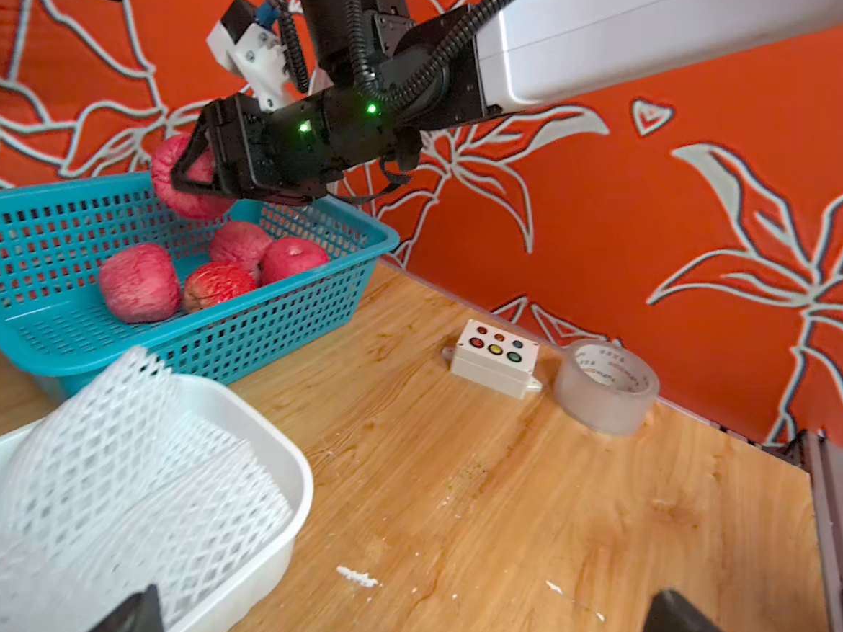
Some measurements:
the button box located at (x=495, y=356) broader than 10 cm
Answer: No
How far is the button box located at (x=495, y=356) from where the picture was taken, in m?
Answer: That's 0.500 m.
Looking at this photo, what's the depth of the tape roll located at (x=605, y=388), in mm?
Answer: 468 mm, roughly.
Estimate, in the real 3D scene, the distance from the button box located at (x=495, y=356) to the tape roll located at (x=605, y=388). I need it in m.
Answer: The distance is about 0.109 m.
